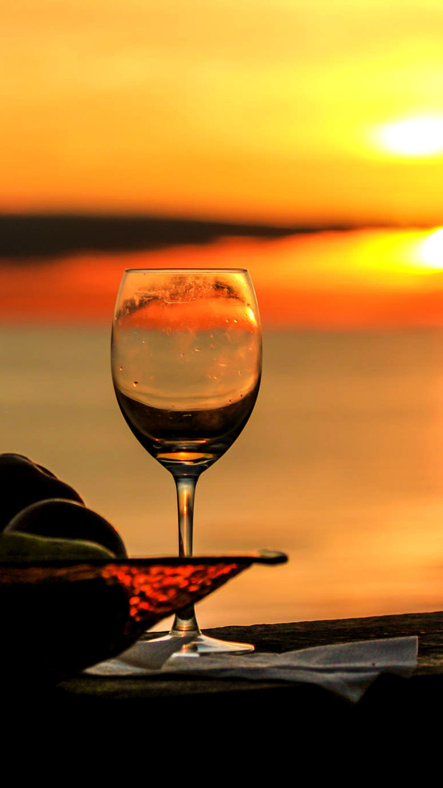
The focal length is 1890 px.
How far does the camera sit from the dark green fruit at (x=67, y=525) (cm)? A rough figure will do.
93 cm
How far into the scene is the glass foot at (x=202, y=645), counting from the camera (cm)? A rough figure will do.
100 cm
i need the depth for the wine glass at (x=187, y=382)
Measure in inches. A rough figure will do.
41 in
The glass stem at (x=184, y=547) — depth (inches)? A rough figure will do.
40 in
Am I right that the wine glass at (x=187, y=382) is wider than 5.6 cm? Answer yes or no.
yes
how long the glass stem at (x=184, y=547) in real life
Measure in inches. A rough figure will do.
3 in
